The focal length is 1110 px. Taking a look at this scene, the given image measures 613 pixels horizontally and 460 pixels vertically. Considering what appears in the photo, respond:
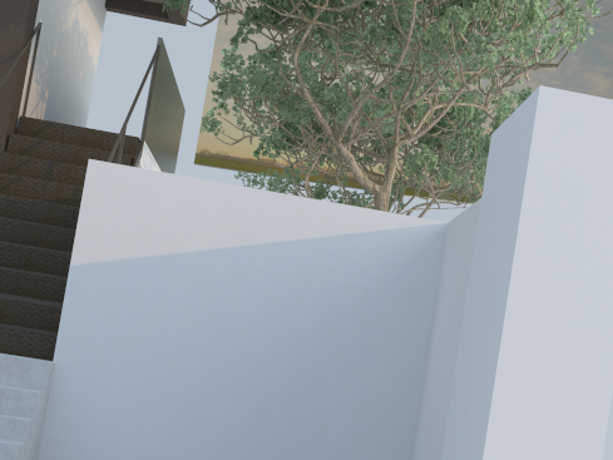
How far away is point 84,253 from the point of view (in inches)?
328

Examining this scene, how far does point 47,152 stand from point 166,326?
3.01 m

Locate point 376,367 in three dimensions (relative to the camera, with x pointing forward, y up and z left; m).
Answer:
(8.32, -1.04, -0.53)

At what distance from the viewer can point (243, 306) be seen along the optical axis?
833 centimetres

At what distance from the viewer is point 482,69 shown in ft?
33.6

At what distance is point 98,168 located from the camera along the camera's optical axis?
8423mm

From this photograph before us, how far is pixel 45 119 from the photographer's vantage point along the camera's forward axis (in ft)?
39.6

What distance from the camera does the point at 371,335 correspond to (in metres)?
8.35

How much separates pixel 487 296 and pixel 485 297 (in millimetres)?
24

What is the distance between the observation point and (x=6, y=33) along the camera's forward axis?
421 inches

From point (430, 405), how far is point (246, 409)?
1414 millimetres

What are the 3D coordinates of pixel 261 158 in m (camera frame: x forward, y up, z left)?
(22.98, 1.44, 0.89)

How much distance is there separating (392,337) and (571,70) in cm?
1474

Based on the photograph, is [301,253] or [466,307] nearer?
[466,307]

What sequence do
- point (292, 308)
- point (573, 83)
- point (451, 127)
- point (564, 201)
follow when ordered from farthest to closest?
point (573, 83) > point (451, 127) > point (292, 308) > point (564, 201)

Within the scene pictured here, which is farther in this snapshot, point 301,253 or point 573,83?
point 573,83

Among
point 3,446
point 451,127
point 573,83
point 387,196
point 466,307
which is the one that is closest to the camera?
point 466,307

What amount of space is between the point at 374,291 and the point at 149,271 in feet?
5.48

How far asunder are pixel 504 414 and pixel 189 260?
14.5 ft

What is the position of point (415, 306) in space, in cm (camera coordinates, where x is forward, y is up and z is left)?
(838, -58, -83)

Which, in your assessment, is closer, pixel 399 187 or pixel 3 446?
pixel 3 446

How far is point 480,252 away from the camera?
5.15 metres

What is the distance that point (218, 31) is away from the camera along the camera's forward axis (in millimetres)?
23449
